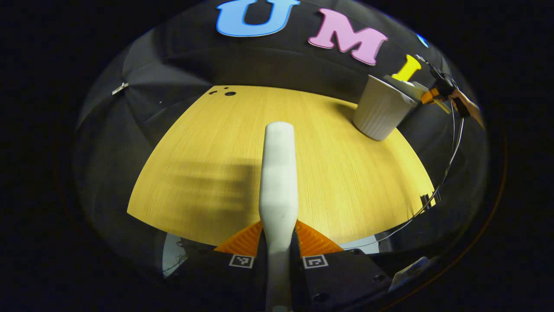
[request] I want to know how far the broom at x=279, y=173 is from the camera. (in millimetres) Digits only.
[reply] 122
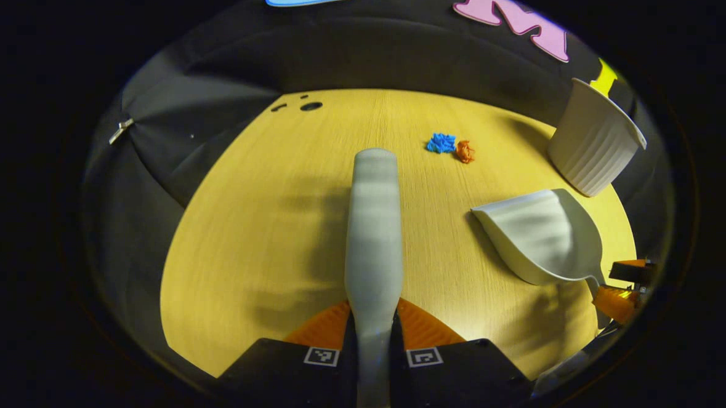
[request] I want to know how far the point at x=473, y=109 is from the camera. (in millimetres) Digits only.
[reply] 418
